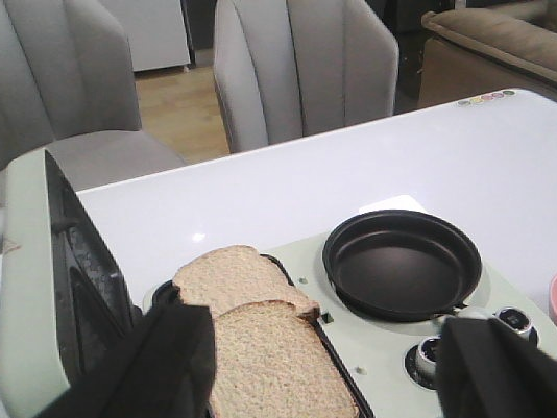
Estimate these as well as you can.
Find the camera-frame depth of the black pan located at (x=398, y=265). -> 0.56 m
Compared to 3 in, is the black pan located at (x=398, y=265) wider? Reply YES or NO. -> YES
